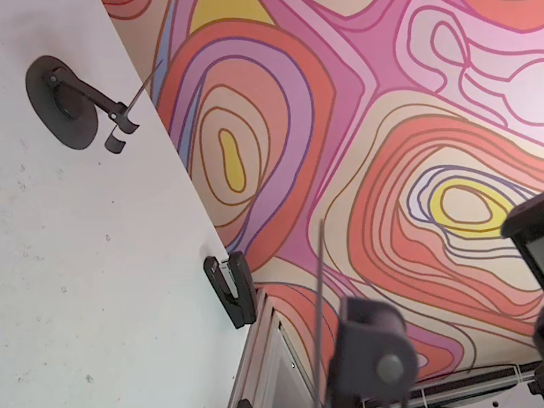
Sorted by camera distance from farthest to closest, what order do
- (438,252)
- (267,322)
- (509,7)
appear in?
1. (267,322)
2. (438,252)
3. (509,7)

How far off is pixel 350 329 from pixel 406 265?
685 mm

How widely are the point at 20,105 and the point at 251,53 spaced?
0.313 meters

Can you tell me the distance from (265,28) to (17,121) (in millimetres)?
334

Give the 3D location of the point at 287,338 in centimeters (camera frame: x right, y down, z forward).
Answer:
(3.2, 22.0, 82.0)

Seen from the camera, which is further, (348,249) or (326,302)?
(326,302)

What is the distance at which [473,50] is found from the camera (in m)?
0.586

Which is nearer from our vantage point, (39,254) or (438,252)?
(39,254)

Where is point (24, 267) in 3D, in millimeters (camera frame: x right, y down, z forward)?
(-183, 44, 366)

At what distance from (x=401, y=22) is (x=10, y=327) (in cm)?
52.1

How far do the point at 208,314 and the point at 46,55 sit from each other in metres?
0.326

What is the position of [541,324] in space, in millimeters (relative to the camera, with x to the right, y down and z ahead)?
(83, 35, 138)

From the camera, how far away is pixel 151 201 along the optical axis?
0.555 m

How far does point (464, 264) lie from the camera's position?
2.337 ft

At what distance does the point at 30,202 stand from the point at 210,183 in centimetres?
35.3

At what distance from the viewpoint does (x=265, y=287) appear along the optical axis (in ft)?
2.589

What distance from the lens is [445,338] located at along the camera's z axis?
2.543ft

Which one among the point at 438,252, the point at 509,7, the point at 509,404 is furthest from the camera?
the point at 438,252

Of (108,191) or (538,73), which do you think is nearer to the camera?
(108,191)

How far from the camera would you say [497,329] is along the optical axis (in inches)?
29.55

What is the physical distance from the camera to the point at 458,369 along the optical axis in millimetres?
797

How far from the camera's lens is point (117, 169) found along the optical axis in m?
0.509

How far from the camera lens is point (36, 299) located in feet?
1.204
